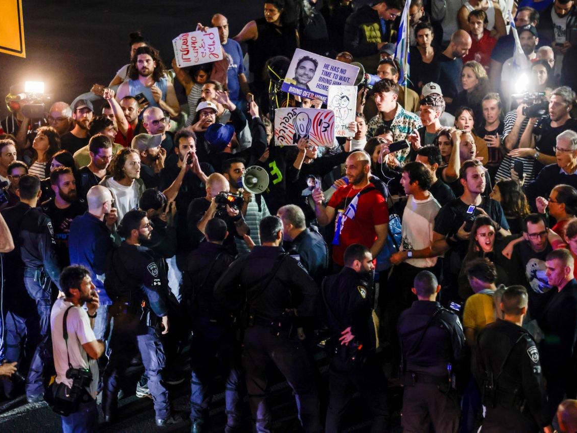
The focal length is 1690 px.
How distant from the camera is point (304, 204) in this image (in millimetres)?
18078

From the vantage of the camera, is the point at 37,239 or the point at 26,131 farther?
the point at 26,131

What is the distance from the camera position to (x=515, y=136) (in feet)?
60.9

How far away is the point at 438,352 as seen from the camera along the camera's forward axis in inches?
479

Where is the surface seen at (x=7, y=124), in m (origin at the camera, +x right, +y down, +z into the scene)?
(-3.58, -1.17, 21.64)

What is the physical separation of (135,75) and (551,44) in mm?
7371

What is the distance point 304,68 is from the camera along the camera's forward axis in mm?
19109

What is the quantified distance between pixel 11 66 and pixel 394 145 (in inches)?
545

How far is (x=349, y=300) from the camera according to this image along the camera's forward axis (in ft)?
42.6

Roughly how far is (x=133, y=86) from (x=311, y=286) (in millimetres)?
7894

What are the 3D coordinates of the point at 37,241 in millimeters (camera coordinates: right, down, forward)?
(-2303, 228, 15541)

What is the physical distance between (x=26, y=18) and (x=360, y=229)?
17.9 meters

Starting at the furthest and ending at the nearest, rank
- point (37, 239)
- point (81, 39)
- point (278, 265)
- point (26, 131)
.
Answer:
point (81, 39), point (26, 131), point (37, 239), point (278, 265)

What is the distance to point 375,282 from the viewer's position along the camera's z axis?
16.5 metres

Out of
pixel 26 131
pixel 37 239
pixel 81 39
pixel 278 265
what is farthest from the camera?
pixel 81 39

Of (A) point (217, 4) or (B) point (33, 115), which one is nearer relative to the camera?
(B) point (33, 115)

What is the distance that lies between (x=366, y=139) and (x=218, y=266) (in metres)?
5.44

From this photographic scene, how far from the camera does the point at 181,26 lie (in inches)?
1238

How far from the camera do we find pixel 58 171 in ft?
53.4

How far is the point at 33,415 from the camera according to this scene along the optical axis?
48.6 ft

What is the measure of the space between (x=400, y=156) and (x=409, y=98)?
299 cm

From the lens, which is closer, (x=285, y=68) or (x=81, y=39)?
(x=285, y=68)

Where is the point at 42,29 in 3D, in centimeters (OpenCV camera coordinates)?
(-456, -346, 3144)
